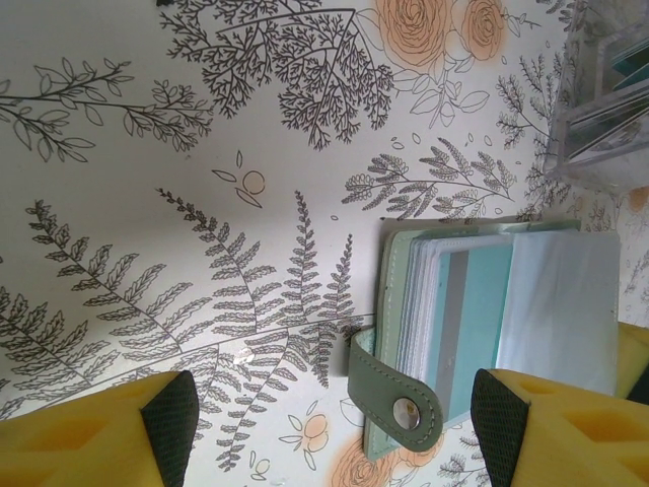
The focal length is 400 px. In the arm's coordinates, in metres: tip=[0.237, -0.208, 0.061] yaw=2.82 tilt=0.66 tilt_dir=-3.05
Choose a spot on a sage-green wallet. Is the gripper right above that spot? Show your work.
Sage-green wallet: at (383, 393)
Spot straight below the gripper: (250, 324)
Offset right in the image ~ 0.030 m
Offset up in the image ~ -0.022 m
Image right, in the arm's axes = (cos(yaw), sin(yaw)) = (cos(2.82), sin(2.82)) = (-0.949, 0.316)
Image up, in the arm's axes = (-sin(yaw), cos(yaw)) = (-0.316, -0.949)
Move = offset right * image right + offset up * image up = 0.030 * (-0.949, 0.316) + (-0.022) * (-0.316, -0.949) = (-0.022, 0.030) m
New position = tip + move = (0.237, -0.208) + (-0.022, 0.030) = (0.215, -0.178) m
Distance to move = sqrt((-0.022)**2 + 0.030**2) = 0.037 m
Lined up (within 0.02 m)? 0.037 >= 0.02, so no
